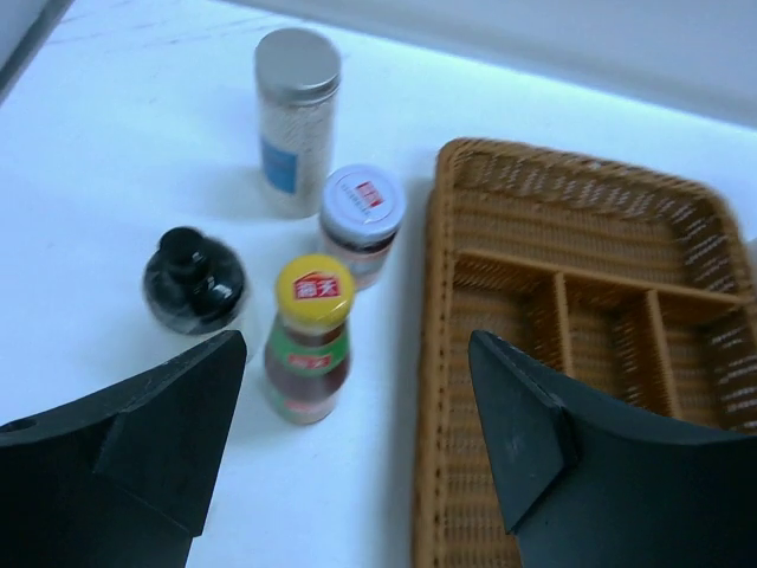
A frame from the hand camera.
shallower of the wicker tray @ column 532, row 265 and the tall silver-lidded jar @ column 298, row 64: tall silver-lidded jar
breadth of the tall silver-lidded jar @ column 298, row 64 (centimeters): 5.3
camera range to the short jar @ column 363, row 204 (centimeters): 32.9
